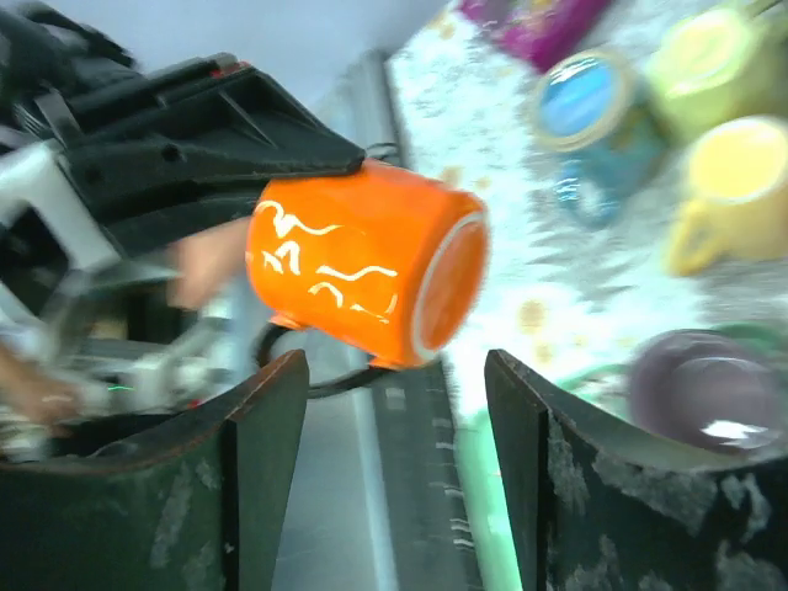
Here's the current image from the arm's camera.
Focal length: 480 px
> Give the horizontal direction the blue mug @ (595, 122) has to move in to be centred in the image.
left
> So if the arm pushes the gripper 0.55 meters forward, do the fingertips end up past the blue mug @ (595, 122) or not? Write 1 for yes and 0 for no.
1
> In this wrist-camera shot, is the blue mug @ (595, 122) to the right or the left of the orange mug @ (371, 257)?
right
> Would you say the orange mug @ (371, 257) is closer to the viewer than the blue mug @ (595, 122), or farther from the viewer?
closer
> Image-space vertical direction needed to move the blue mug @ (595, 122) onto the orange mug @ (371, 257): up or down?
down
